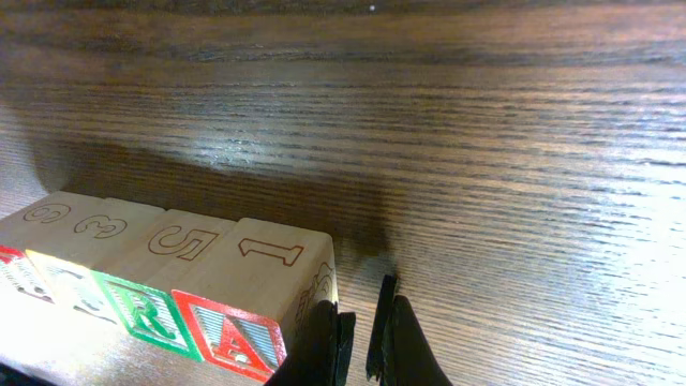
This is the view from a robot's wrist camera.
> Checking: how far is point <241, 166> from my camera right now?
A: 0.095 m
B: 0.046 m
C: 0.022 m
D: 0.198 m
A: 0.095 m
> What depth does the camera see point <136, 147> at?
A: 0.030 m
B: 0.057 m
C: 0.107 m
C: 0.107 m
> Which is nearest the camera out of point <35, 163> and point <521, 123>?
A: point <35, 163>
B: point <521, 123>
B: point <521, 123>
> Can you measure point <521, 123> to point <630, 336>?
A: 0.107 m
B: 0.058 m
B: 0.058 m
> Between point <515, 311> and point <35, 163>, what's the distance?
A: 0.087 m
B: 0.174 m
B: 0.174 m
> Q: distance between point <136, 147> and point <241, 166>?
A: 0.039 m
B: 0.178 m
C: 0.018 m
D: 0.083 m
A: 0.039 m
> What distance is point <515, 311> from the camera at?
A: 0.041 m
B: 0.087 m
B: 0.087 m
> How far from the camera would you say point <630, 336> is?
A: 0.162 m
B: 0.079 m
B: 0.079 m
